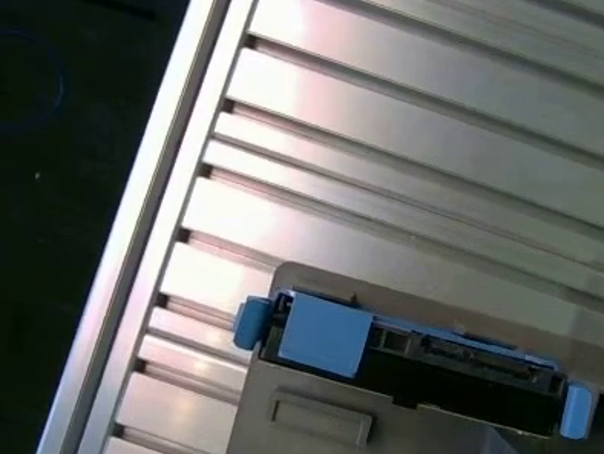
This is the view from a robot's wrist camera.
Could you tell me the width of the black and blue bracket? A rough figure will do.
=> 1 in
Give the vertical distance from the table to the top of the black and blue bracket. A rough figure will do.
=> 6 in
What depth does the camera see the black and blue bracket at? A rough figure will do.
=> 8 in
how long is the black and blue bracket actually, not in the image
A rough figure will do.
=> 5 in
